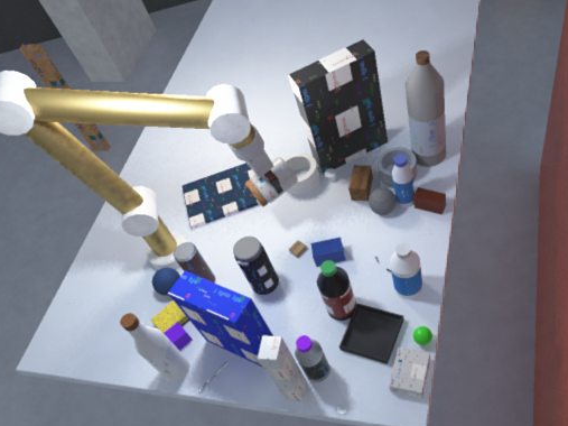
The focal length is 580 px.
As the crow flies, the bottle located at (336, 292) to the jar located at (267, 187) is 1 foot.
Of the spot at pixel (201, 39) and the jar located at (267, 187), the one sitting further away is the spot at pixel (201, 39).
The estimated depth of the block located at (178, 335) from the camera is 4 feet.
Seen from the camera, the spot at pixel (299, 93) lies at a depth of 4 feet.
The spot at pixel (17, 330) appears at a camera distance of 9 feet.
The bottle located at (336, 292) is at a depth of 4 feet.
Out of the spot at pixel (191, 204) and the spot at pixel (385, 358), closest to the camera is the spot at pixel (385, 358).
